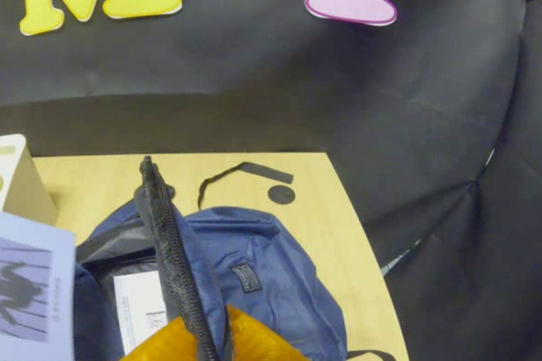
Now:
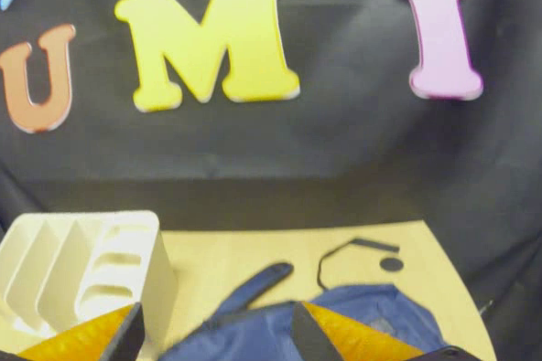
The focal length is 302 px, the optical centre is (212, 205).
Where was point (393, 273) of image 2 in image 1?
[281, 205]
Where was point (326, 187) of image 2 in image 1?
[209, 108]
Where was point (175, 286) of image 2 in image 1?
[53, 210]
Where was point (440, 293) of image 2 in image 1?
[328, 227]
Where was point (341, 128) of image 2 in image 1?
[225, 46]
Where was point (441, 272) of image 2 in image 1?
[333, 205]
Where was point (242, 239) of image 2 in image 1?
[124, 162]
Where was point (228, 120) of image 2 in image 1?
[109, 39]
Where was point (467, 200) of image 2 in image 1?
[374, 134]
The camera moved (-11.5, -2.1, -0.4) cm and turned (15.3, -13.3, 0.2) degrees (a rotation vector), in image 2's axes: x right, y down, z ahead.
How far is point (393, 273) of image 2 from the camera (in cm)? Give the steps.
In image 1: (281, 205)
Lens distortion: too large to triangulate
Estimated depth ≈ 52.0 cm
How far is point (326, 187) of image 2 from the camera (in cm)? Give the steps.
In image 1: (209, 108)
Lens distortion: too large to triangulate
Estimated depth ≈ 64.8 cm
